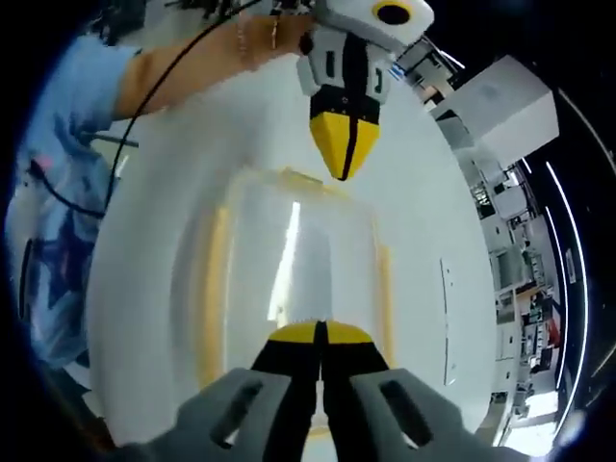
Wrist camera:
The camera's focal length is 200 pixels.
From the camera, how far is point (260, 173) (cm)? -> 23.0 cm
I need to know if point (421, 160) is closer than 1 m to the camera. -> yes
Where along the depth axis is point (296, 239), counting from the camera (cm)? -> 22.6 cm
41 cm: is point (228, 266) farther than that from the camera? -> no
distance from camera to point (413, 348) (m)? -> 0.263 m
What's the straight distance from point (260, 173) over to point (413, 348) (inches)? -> 13.5 in
